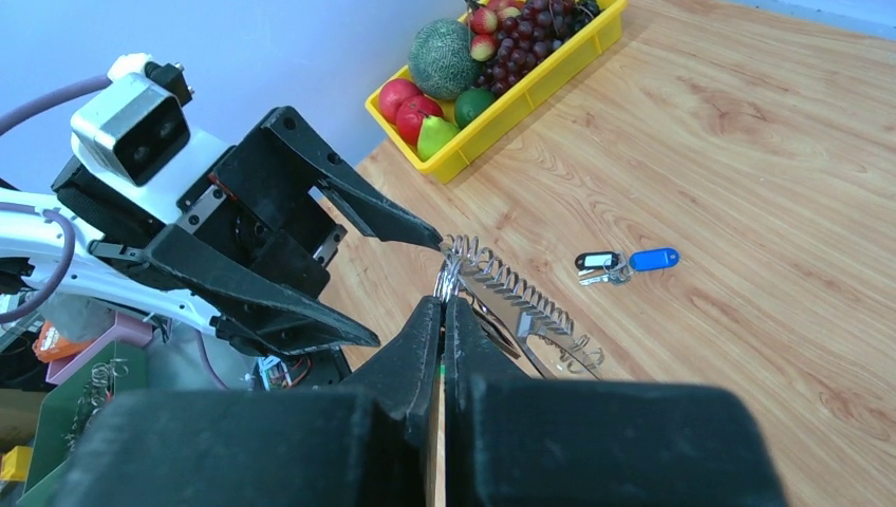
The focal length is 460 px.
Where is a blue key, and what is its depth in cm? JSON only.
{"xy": [653, 260], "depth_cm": 47.8}
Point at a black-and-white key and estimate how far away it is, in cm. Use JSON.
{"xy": [596, 262], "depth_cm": 50.7}
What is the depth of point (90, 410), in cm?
79.1
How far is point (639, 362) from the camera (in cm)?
44.0
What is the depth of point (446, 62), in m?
0.677
